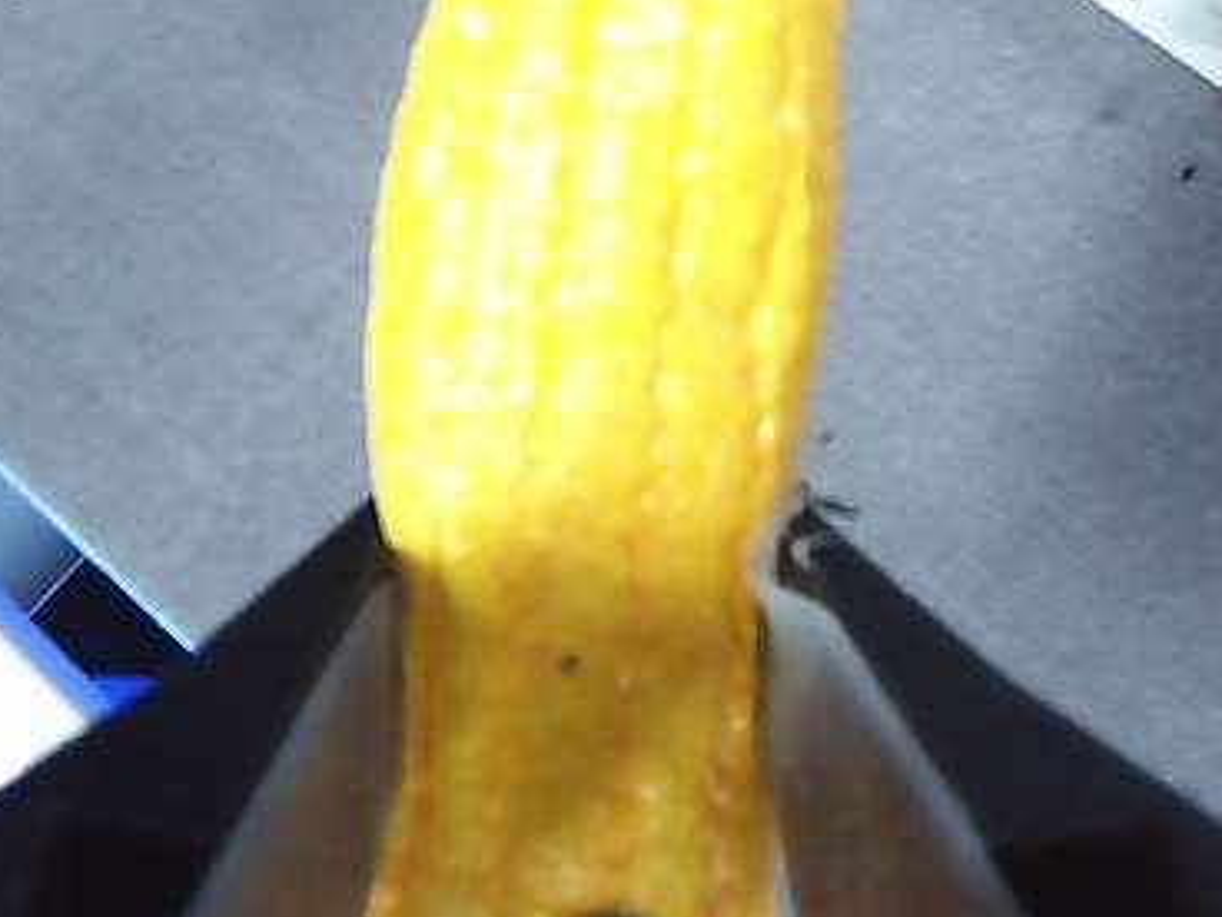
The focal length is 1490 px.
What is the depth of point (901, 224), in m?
0.384
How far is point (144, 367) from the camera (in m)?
0.393
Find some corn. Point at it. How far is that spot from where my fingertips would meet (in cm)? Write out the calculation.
Where the fingertips would meet: pixel (586, 536), depth ≈ 13.4 cm
Corn: pixel (609, 171), depth ≈ 11.1 cm
Forward = object depth - fingertip depth = 11.1 - 13.4 = -2.3 cm
Right of the fingertips ≈ 0.2 cm
Down from the fingertips ≈ -3.2 cm
Distance = √(forward² + right² + down²) = √((-2.3)² + 0.2² + (-3.2)²) = 3.9 cm
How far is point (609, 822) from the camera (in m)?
0.111
